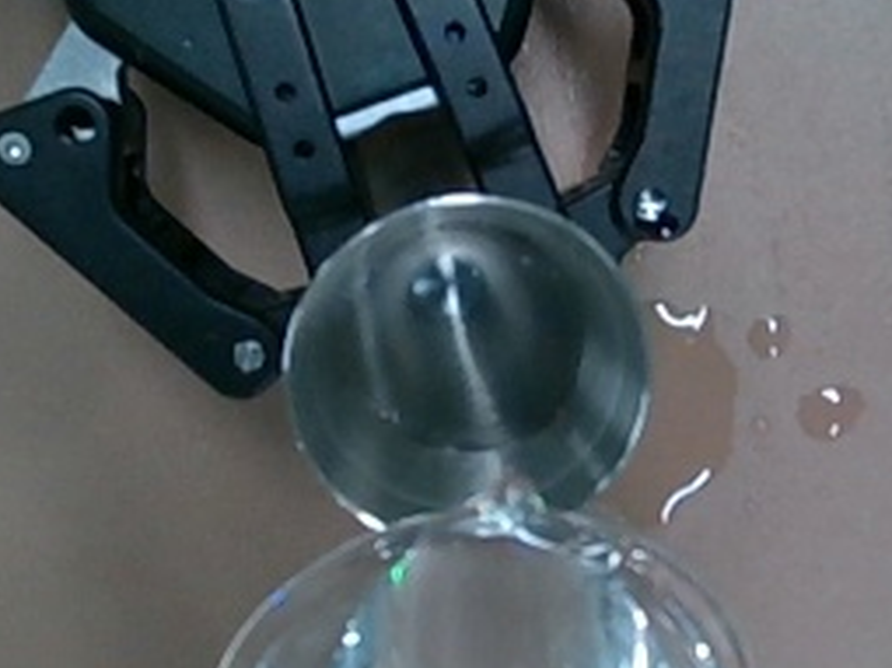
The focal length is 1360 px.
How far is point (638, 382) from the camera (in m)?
0.174
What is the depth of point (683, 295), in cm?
29.4
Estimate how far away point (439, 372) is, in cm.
17.0
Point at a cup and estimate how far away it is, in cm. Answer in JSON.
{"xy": [470, 361], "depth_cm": 17.0}
